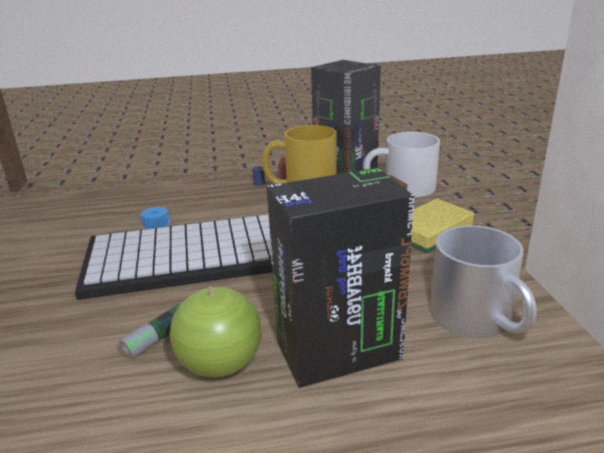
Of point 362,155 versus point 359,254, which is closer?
point 359,254

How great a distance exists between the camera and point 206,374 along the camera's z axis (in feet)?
1.516

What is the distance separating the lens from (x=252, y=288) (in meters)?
0.608

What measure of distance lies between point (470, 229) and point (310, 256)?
8.50 inches

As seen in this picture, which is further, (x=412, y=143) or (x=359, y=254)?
(x=412, y=143)

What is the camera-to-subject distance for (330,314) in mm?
444

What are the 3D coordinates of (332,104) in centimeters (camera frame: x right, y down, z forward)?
(4.3, -17.3, 77.2)

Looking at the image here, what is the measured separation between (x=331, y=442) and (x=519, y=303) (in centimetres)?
26.6

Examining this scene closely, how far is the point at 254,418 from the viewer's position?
1.449 feet

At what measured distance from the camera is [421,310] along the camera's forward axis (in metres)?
0.561

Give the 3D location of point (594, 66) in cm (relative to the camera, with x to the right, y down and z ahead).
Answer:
(45.5, -24.8, 84.5)

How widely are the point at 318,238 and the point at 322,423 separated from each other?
0.151 meters

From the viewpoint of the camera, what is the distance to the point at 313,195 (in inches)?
16.75

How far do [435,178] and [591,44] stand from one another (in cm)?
33.2

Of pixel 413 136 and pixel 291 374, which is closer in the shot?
pixel 291 374

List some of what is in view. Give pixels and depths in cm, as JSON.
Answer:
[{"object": "mug", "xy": [476, 287], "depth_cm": 49.4}, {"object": "gear", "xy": [155, 217], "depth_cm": 73.5}]

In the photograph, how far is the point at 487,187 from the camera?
2530mm

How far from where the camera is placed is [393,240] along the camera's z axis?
432 mm
